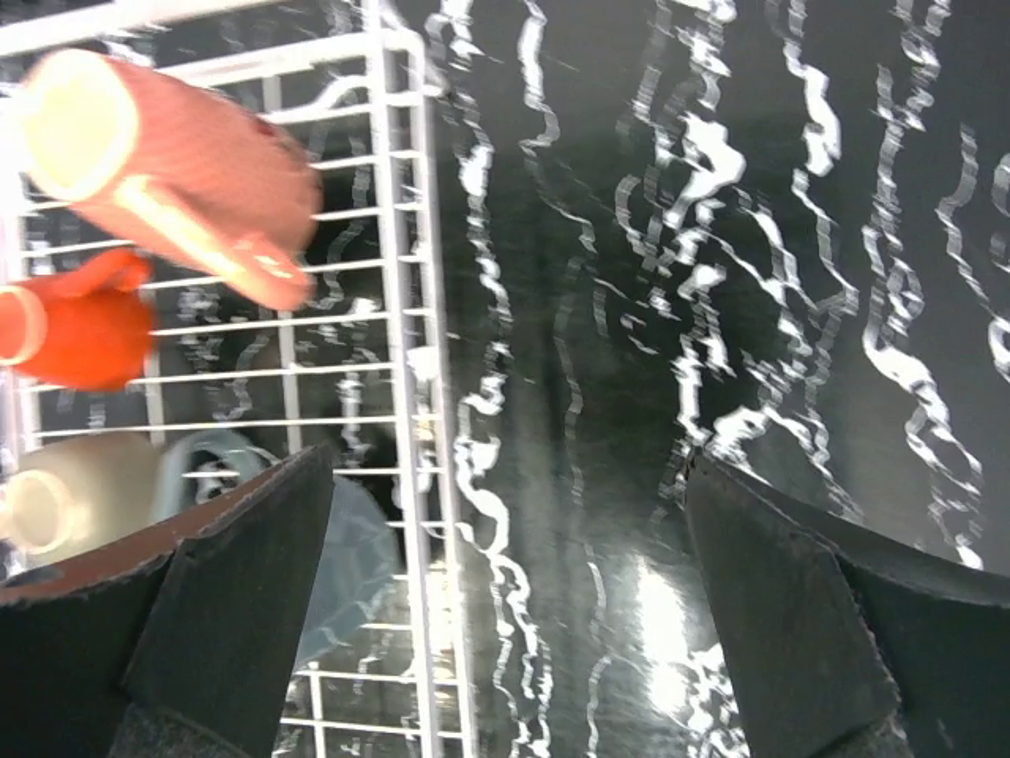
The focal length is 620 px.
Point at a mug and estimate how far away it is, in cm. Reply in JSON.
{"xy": [180, 172], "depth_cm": 23.5}
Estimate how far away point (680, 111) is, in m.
0.318
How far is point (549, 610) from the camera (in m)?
0.338
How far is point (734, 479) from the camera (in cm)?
11.8
